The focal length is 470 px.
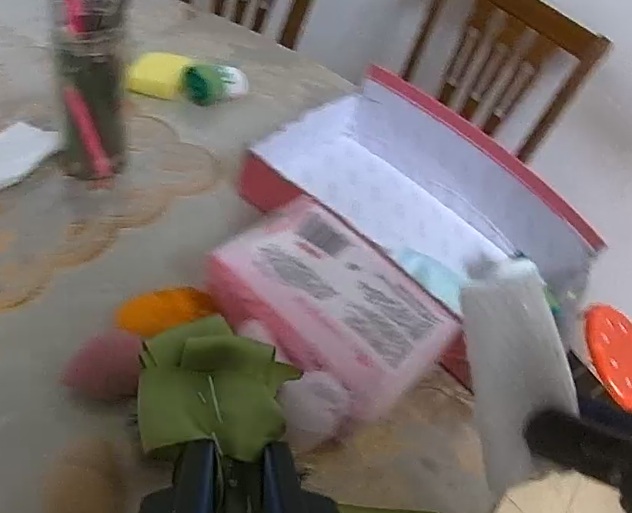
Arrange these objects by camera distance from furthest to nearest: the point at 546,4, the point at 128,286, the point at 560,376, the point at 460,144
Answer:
the point at 546,4 → the point at 460,144 → the point at 128,286 → the point at 560,376

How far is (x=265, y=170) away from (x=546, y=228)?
256 mm

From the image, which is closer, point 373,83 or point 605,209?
point 373,83

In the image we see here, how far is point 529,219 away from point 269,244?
255 millimetres

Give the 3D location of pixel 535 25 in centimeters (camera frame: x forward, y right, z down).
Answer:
(88.9, 50.7, -52.8)

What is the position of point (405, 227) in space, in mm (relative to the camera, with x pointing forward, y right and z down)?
(420, 80, -27)

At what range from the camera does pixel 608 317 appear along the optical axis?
3.272 ft

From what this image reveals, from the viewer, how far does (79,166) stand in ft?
1.150

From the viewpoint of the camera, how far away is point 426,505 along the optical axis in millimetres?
266

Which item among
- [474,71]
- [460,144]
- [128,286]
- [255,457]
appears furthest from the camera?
[474,71]

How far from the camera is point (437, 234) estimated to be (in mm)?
428

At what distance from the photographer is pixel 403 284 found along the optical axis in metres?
0.305

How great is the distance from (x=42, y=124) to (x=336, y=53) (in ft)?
3.560

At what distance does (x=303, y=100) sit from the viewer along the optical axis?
20.94 inches

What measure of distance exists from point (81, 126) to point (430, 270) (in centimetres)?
28.8

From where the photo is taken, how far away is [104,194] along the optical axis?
1.160ft

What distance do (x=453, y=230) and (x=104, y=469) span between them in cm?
36.2

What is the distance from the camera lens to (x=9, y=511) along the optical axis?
18.8 cm

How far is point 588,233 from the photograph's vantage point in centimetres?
36.7

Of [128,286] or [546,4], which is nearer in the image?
[128,286]

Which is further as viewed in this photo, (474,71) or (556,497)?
(556,497)

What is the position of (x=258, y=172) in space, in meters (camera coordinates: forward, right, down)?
(0.365, -0.044, -0.066)

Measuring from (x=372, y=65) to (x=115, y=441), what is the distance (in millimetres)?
388
